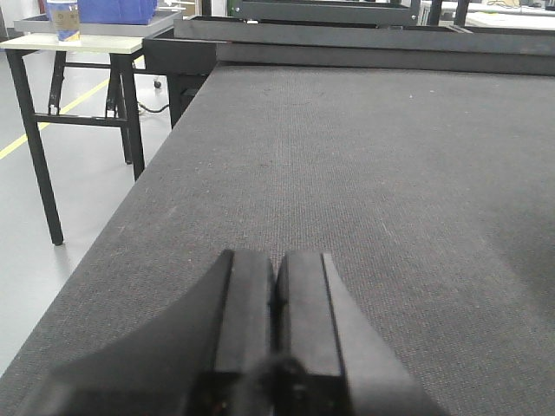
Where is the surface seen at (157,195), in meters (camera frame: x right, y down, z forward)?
(-0.109, 0.006, 0.424)

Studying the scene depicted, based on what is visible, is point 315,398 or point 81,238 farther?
point 81,238

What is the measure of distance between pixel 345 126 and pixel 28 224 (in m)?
1.662

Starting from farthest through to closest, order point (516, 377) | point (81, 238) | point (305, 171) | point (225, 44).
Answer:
point (81, 238)
point (225, 44)
point (305, 171)
point (516, 377)

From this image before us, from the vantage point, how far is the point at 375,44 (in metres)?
0.930

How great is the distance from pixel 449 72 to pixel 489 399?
84.6cm

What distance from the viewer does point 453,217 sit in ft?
1.305

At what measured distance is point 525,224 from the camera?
39.3 centimetres

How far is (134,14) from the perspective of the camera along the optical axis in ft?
4.563

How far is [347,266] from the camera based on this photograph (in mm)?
326

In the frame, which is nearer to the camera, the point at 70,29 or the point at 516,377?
the point at 516,377

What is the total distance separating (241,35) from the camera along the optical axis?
0.923m

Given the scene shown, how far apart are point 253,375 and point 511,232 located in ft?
1.236

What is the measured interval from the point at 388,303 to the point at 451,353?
0.048 meters

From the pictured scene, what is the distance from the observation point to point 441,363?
249 mm

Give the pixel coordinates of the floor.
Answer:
(52, 156)

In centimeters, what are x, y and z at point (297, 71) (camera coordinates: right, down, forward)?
(6.3, -25.2, 91.8)

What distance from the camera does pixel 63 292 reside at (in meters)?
0.311
